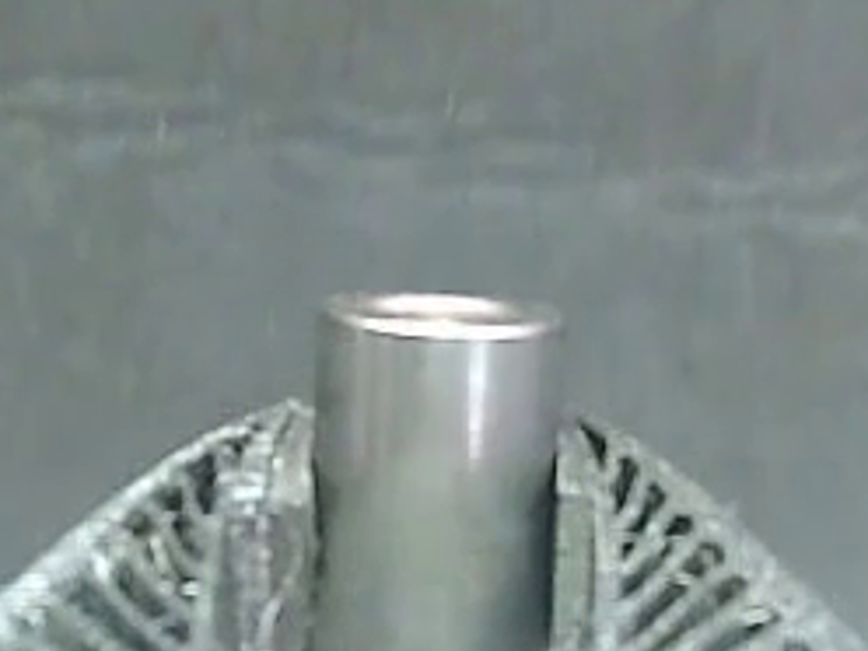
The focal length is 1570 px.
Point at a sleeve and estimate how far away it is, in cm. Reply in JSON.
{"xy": [439, 554], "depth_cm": 12.4}
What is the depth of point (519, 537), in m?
0.126
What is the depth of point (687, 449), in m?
0.286
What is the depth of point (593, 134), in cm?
28.7
